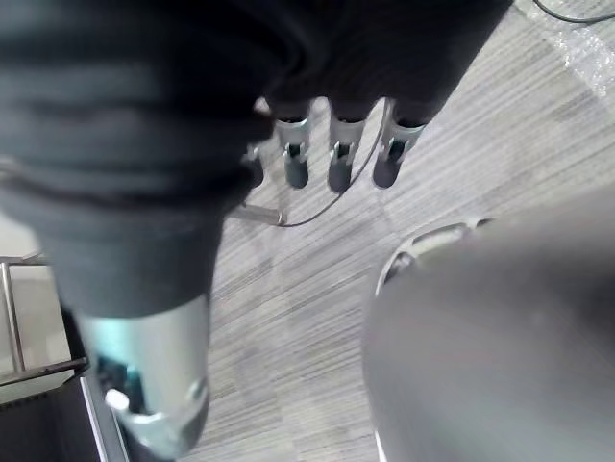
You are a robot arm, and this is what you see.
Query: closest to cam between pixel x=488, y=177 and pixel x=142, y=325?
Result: Pixel x=142, y=325 is nearer the lens.
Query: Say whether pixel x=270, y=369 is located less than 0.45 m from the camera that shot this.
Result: Nope.
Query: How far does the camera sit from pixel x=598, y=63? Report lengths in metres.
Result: Roughly 0.504 m from the viewpoint.
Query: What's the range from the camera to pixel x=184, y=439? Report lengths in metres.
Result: Roughly 0.079 m.
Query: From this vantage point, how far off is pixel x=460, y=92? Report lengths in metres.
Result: Estimated at 0.600 m.
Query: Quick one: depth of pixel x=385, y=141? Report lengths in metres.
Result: I'd estimate 0.129 m.
